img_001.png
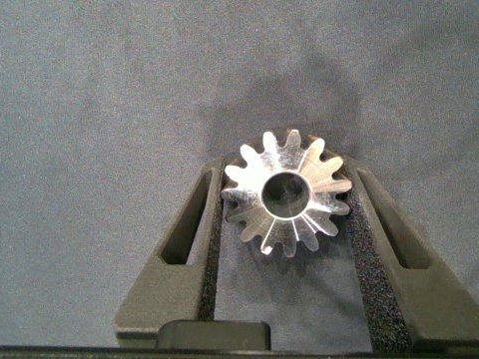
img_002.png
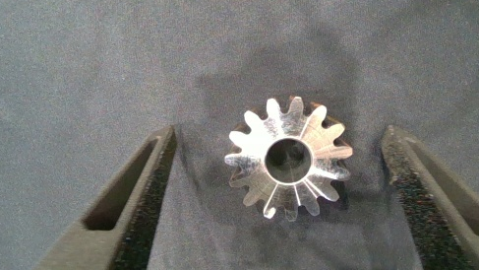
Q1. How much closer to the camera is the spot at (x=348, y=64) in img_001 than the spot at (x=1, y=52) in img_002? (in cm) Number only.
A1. 2.1

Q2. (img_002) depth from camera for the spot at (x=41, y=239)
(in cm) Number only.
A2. 15.0

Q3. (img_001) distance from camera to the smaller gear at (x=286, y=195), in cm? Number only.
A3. 11.2

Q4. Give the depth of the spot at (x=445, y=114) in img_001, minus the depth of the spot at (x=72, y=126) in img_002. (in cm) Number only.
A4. -2.2

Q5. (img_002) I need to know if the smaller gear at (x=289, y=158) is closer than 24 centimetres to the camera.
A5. yes

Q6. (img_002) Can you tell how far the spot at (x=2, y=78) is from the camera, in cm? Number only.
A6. 13.9

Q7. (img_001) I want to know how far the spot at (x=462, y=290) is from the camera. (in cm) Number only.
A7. 6.8

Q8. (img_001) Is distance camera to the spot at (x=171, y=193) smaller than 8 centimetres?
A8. no

